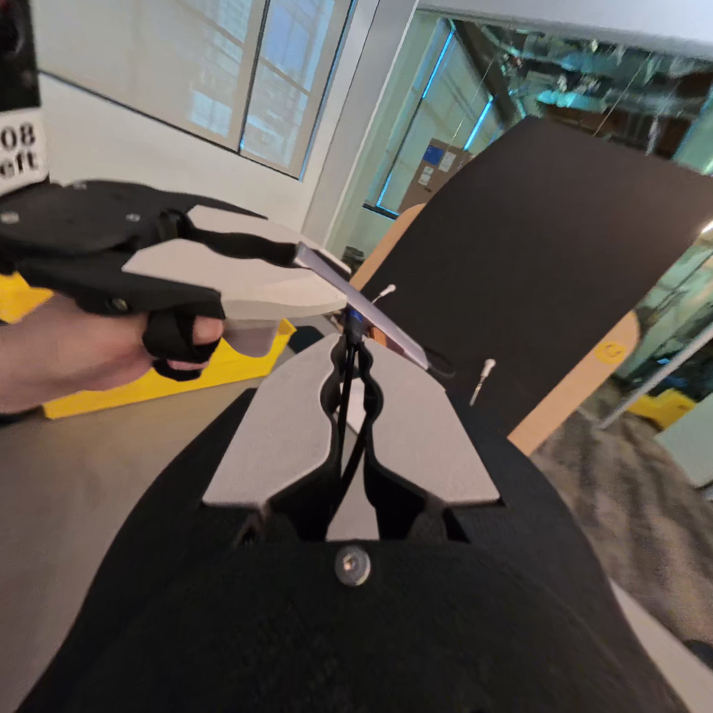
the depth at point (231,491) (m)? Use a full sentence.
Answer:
Seen from the camera, point (231,491) lies at a depth of 0.066m.
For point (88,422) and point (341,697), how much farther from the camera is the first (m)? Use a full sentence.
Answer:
The difference in camera distance, point (88,422) minus point (341,697), is 0.288m.
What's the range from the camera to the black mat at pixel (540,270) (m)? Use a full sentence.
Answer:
The black mat at pixel (540,270) is at a depth of 0.373m.
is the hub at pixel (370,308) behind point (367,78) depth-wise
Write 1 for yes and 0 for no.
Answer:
0
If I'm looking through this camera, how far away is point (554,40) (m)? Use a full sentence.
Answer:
The depth of point (554,40) is 2.627m.
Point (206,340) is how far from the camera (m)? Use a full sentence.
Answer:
The estimated depth of point (206,340) from the camera is 0.142m.
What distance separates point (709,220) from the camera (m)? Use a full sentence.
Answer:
Looking through the camera, point (709,220) is about 0.339m away.
